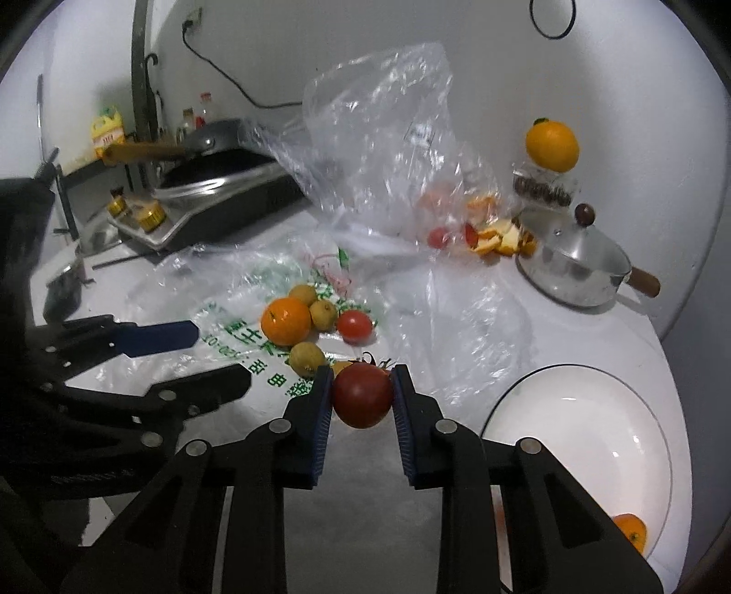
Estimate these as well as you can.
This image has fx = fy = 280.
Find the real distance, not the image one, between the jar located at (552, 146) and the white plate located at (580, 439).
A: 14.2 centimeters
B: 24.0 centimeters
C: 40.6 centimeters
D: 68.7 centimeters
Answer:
C: 40.6 centimeters
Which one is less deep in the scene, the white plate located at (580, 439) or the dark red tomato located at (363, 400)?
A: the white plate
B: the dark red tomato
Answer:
B: the dark red tomato
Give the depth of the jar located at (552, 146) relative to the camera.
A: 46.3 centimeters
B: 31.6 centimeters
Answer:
B: 31.6 centimeters
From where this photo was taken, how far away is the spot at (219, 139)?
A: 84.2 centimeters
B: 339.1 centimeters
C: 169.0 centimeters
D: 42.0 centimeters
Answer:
D: 42.0 centimeters
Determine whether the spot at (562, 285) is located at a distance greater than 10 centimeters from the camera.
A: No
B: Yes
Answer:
B: Yes
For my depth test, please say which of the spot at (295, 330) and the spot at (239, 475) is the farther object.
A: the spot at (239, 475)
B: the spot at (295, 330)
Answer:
B: the spot at (295, 330)
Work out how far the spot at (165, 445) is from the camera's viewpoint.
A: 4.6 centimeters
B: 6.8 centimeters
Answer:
B: 6.8 centimeters
